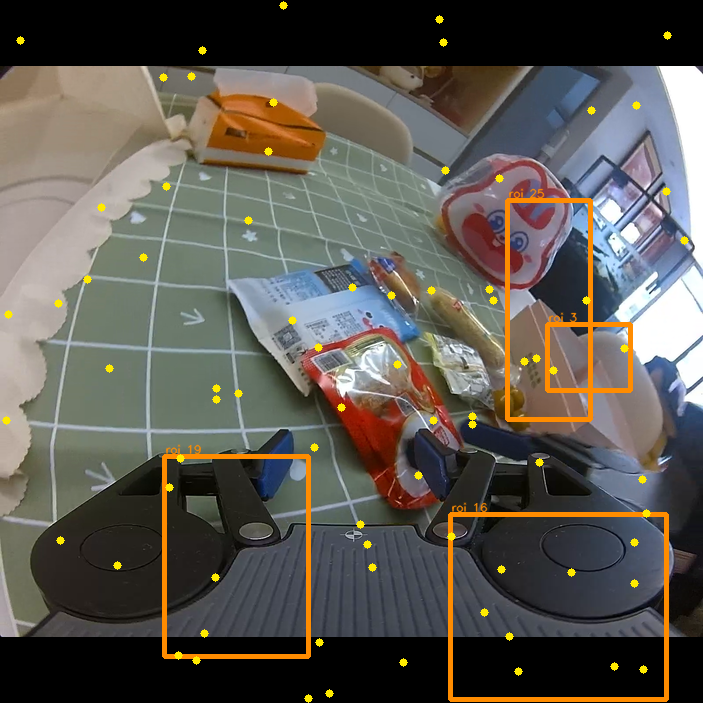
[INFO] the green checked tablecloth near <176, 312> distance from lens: 177 mm
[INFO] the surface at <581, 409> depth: 258 mm
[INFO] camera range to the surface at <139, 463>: 121 mm
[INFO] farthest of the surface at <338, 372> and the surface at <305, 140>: The surface at <305, 140>
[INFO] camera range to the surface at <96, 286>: 152 mm
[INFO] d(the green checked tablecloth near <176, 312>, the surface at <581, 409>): 345 mm
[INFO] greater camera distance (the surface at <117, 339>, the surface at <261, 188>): The surface at <261, 188>
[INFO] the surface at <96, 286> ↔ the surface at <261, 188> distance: 219 mm
